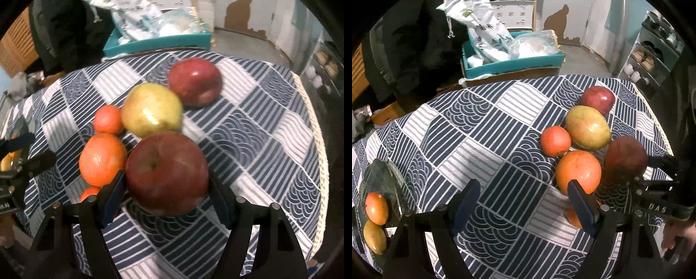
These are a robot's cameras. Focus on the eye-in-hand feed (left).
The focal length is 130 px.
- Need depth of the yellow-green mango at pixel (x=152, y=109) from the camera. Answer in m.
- The yellow-green mango at pixel (x=152, y=109) sits about 0.132 meters away.
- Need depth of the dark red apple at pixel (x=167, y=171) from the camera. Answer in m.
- The dark red apple at pixel (x=167, y=171) sits about 0.087 meters away.
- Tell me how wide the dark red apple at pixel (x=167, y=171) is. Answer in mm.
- About 66 millimeters across.
